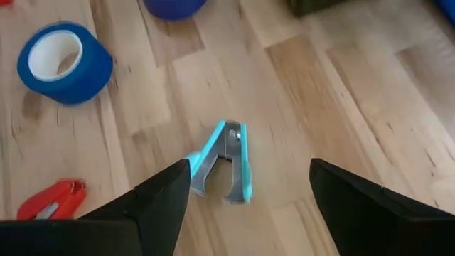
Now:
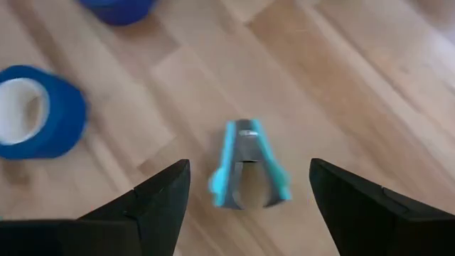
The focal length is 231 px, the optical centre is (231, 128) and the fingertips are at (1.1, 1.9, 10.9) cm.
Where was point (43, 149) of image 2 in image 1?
[61, 94]
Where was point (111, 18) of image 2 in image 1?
[156, 10]
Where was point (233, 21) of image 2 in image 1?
[257, 43]
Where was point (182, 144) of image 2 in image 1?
[175, 126]
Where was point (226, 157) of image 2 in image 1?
[207, 148]
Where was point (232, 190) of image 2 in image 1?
[202, 176]
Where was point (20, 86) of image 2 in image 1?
[68, 38]
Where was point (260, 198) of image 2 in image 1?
[223, 190]
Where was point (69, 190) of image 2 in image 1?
[69, 138]
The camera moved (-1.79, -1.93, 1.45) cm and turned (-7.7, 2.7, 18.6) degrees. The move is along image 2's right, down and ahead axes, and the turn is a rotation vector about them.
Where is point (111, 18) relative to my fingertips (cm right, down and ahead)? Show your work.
Same point in image 1: (156, 10)
Lens distortion: small
Without the rotation = (156, 10) rotated by (7.7, -2.7, -18.6) degrees = (95, 1)
Parallax in y = 1 - 18 = -17 px
Pixels from centre = 1 - 128 = -127 px
Depth = (focal length * move down - pixels from centre * move ahead) / parallax = (231 * (-1.93) - (-127) * 1.45) / (-17) = (-445.83 - (-184.15)) / (-17) = -261.68 / (-17) = 15.4 cm
Right of the camera ≈ -8.1 cm
Down from the camera ≈ -7.5 cm
From the fingertips = (right, down, depth) - fingertips = (-8.1, -7.5, 15.4) - (1.1, 1.9, 10.9) = (-9.2, -9.4, 4.5) cm
Between the fingers? no
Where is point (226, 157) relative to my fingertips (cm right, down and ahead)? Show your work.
Same point in image 1: (207, 148)
Lens distortion: small
Without the rotation = (207, 148) rotated by (7.7, -2.7, -18.6) degrees = (199, 126)
Parallax in y = 126 - 157 = -31 px
Pixels from centre = 126 - 128 = -2 px
Depth = (focal length * move down - pixels from centre * move ahead) / parallax = (231 * (-1.93) - (-2) * 1.45) / (-31) = (-445.83 - (-2.9)) / (-31) = -442.93 / (-31) = 14.3 cm
Right of the camera = (x - centre x) * depth / focal length = (226 - 231) * 14.3 / 231 = -0.3 cm
Down from the camera = (y - centre y) * depth / focal length = (157 - 128) * 14.3 / 231 = 1.8 cm
From the fingertips = (right, down, depth) - fingertips = (-0.3, 1.8, 14.3) - (1.1, 1.9, 10.9) = (-1.4, -0.1, 3.4) cm
Between the fingers? no
